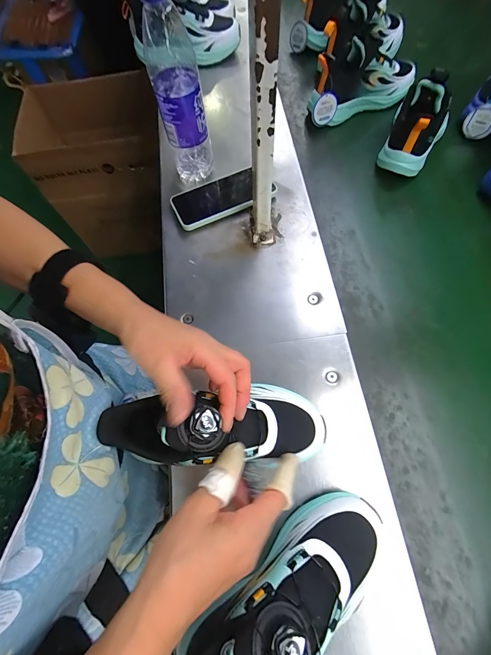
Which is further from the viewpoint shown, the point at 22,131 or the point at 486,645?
the point at 22,131

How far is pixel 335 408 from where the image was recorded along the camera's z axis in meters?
0.355

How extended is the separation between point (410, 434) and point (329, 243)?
0.949 feet

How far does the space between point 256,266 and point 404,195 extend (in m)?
0.281

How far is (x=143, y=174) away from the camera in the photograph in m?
0.937

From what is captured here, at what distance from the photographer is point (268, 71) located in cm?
25.4

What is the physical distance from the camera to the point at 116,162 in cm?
88.9

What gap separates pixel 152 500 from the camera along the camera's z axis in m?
0.340

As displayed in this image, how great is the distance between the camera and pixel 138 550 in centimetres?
31.3

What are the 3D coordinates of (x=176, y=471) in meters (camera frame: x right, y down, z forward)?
(-0.082, 0.170, 0.347)

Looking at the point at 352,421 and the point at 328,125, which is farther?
the point at 328,125

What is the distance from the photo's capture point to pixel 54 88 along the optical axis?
0.963m

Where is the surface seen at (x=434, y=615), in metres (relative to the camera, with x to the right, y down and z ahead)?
(0.185, 0.282, 0.288)

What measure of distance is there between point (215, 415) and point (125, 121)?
1.115 m

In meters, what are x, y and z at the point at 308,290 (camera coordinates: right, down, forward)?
(0.087, -0.051, 0.408)

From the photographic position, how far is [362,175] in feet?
1.725

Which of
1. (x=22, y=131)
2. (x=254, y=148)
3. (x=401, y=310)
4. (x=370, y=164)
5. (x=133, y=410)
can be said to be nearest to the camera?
(x=133, y=410)

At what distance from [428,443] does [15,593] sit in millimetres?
391

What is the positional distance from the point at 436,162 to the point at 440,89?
117 mm

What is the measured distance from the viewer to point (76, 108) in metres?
0.989

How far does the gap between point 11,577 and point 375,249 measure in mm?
501

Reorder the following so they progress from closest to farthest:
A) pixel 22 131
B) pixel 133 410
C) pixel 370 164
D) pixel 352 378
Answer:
pixel 133 410
pixel 352 378
pixel 370 164
pixel 22 131

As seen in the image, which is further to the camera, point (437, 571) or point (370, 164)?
point (370, 164)
